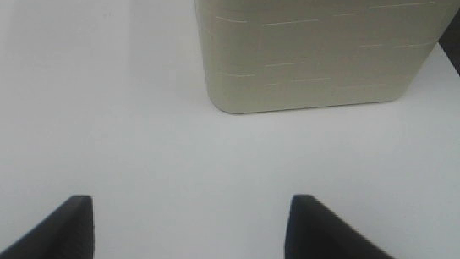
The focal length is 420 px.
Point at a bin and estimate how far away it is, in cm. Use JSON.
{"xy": [317, 46], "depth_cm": 36.0}
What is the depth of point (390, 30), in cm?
34.9
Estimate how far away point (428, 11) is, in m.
0.333
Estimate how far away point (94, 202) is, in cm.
38.9
